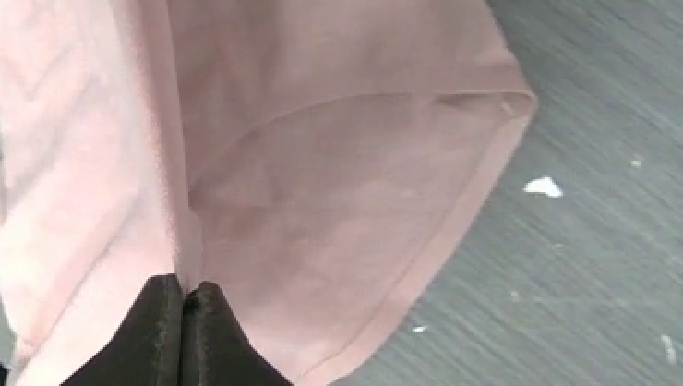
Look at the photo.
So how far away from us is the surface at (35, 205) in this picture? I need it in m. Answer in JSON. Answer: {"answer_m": 0.280}
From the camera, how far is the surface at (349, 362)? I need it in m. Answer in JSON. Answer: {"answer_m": 0.288}
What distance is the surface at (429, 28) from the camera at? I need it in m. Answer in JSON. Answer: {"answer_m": 0.259}
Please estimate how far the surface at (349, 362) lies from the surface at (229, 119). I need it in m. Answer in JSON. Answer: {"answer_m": 0.096}
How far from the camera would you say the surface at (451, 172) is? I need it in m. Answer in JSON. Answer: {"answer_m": 0.270}
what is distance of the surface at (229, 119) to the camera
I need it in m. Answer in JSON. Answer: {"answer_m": 0.273}
